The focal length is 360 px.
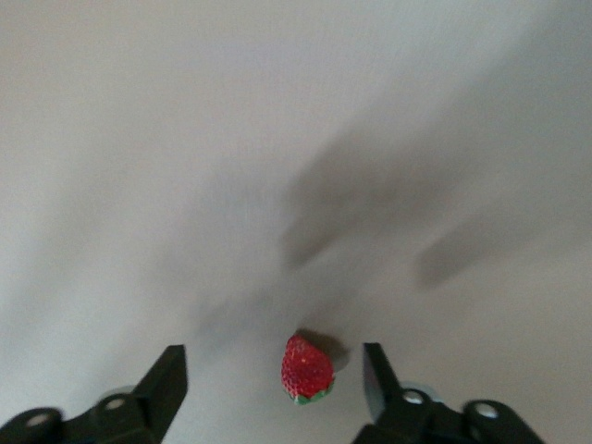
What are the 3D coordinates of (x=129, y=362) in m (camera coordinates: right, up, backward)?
(-0.126, -0.103, -0.265)

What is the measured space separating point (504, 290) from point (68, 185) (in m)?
0.258

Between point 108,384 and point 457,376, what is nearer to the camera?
point 457,376

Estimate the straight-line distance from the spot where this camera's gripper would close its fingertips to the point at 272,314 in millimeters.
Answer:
57

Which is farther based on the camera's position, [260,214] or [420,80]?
[260,214]

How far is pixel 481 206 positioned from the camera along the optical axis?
6.78 inches

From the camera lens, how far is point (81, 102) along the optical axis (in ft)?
0.647

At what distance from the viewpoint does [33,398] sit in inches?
12.06

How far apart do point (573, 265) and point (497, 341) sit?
2.19 inches

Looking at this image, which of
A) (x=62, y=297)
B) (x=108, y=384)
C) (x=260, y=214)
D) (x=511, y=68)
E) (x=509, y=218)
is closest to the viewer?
(x=511, y=68)

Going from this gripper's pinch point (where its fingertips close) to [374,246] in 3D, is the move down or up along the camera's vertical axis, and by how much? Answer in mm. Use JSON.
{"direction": "up", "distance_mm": 47}

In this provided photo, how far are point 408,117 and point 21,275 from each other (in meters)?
0.281

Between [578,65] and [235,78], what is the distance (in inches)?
5.85

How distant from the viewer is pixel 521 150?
6.30 inches

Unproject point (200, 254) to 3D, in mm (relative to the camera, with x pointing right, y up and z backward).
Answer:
(-59, -19, -216)

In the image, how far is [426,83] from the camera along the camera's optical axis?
0.159 meters

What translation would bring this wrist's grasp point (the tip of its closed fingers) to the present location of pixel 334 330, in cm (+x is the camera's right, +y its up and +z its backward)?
(3.2, -0.4, -5.0)

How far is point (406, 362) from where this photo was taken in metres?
0.211

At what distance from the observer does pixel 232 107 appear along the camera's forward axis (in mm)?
181

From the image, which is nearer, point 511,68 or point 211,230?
point 511,68

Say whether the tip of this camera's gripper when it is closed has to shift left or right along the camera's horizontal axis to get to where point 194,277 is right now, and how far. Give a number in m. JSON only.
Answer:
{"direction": "left", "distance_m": 0.054}

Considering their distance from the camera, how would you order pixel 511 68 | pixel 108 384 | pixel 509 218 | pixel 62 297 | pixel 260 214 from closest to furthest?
pixel 511 68 → pixel 509 218 → pixel 260 214 → pixel 62 297 → pixel 108 384

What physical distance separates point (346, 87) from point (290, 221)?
74mm

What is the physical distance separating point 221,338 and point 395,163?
0.156 meters

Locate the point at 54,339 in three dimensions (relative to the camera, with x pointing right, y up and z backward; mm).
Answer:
(-188, -90, -273)

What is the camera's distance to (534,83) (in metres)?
0.150

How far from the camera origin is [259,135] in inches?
7.21
